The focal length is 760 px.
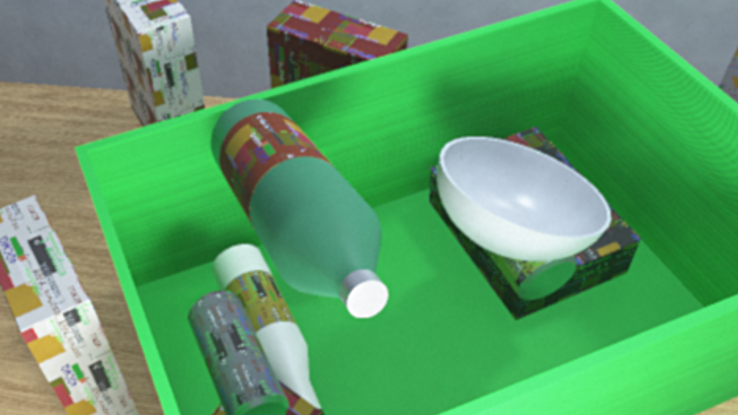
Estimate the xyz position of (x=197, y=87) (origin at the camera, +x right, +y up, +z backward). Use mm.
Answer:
(-214, 148, -942)

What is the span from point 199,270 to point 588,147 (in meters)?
0.51

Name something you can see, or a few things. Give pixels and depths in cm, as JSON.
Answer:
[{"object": "bottle", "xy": [270, 321], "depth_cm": 77.4}, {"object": "box", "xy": [57, 319], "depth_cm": 59.4}, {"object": "bowl", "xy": [519, 199], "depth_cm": 80.4}]

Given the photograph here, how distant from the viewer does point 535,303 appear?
85.1 centimetres

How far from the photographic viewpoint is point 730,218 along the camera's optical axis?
814mm

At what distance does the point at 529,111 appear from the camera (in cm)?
98.1

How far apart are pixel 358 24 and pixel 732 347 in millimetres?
506

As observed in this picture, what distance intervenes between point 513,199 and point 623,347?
250 mm

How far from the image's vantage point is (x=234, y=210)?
860 millimetres

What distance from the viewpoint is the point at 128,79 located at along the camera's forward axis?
1.02 meters

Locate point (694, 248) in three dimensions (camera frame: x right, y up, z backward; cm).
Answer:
(35.1, -4.7, -87.3)

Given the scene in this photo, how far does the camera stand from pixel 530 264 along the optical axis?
76.6 centimetres

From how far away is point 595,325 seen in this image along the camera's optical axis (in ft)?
2.82

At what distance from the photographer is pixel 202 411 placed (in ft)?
2.51

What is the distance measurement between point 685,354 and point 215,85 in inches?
41.92
